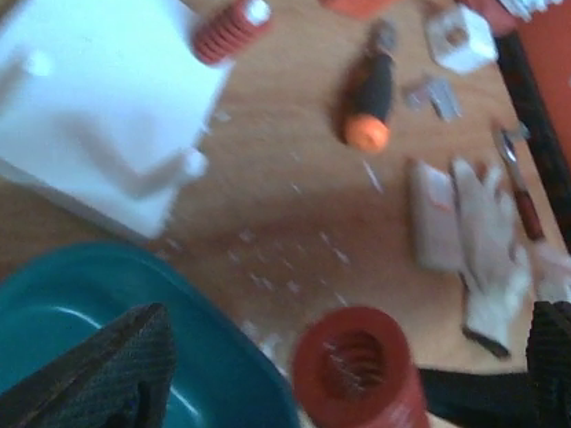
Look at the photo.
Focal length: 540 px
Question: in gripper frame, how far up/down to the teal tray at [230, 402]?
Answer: Shift 16.5 cm down.

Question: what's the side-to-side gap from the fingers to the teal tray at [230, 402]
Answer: Best guess: 6.0 cm left.

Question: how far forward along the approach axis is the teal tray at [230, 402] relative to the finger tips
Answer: 11.3 cm along the approach axis.

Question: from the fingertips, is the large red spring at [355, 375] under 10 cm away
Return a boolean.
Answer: True

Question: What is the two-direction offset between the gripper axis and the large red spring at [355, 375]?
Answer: Shift 0.2 cm right and 4.1 cm down.

